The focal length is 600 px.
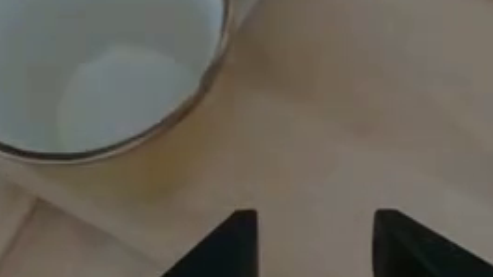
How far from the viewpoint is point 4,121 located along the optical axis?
211 millimetres

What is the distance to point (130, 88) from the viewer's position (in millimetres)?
294

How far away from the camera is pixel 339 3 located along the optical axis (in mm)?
312

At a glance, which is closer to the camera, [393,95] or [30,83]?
[30,83]

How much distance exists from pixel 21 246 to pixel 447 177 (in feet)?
0.723

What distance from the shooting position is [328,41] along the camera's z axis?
0.306m

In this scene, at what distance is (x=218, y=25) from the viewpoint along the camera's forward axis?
182 mm

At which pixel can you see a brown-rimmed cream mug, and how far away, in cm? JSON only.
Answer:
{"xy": [71, 38], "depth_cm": 25.9}

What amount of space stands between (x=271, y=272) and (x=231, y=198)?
39 mm

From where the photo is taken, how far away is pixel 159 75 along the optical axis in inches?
11.64

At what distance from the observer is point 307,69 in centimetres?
30.2

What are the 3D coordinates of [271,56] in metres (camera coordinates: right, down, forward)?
(0.012, -0.041, 0.303)

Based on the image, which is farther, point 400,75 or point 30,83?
point 400,75

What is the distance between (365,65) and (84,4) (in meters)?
0.141

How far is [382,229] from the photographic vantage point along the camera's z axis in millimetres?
98

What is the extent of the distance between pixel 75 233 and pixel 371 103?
0.550 ft

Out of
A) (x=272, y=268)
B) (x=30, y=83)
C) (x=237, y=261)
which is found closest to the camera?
(x=237, y=261)

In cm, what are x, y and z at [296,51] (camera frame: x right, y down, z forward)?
(2.6, -4.4, 30.4)
